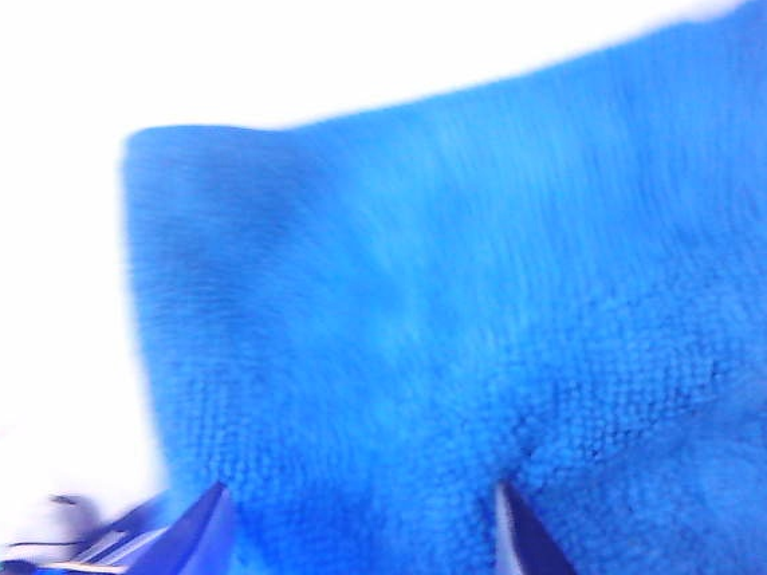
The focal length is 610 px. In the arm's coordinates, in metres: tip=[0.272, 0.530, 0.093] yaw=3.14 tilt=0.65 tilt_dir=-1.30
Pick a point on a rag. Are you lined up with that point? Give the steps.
Rag: at (492, 321)
Spot straight below the gripper: (387, 463)
Gap right in the image ≈ 0.017 m
Gap up in the image ≈ 0.025 m
Image right, in the arm's axes = (cos(yaw), sin(yaw)) = (cos(3.14), sin(3.14)) = (-1.000, 0.002)
Image up, in the arm's axes = (-sin(yaw), cos(yaw)) = (-0.002, -1.000)
Move = gap right × image right + gap up × image up = 0.017 × (-1.000, 0.002) + 0.025 × (-0.002, -1.000) = (-0.017, -0.025) m
New position = tip + move = (0.272, 0.530) + (-0.017, -0.025) = (0.255, 0.505) m
Distance to move = √((-0.017)² + (-0.025)²) = 0.030 m
Lined up (within 0.02 m)? 0.030 ≥ 0.02, so no
